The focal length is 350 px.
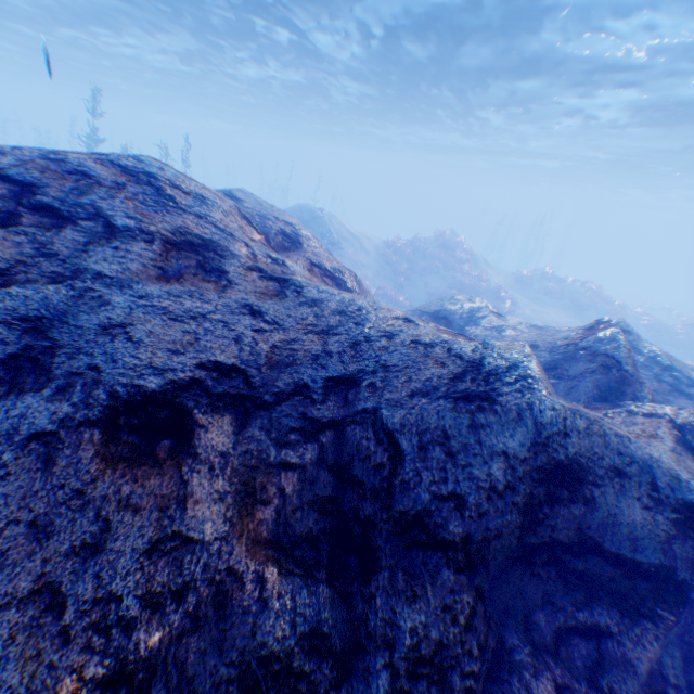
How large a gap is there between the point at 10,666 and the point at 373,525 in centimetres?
237

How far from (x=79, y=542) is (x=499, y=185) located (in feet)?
269

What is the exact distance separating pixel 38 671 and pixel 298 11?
21.3m

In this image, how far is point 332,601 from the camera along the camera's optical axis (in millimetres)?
2691

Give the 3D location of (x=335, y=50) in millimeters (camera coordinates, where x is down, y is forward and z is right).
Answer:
(-15999, 18719, -614)

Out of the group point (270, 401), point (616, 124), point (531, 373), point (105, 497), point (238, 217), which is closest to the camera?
point (105, 497)

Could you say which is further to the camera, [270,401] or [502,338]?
[502,338]

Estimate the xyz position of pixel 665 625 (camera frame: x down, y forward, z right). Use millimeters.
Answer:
(2718, 3391, 3110)

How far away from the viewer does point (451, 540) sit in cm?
276

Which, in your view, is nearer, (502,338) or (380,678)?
(380,678)

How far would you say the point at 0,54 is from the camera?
33.0 meters

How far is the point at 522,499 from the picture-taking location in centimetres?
307

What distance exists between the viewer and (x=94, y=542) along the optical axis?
2207 mm

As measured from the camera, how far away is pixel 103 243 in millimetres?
3293

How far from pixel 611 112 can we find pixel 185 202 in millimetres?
27041

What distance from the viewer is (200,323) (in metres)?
3.26

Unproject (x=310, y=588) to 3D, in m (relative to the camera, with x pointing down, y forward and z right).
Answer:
(1.84, 2.65, -0.28)

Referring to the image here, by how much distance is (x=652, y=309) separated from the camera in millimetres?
35594

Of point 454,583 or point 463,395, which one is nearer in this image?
point 454,583

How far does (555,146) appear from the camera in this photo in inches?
1220

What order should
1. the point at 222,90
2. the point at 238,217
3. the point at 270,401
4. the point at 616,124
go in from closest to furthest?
the point at 270,401, the point at 238,217, the point at 616,124, the point at 222,90

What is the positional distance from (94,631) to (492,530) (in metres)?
2.85

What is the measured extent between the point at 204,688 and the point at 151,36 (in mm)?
30782
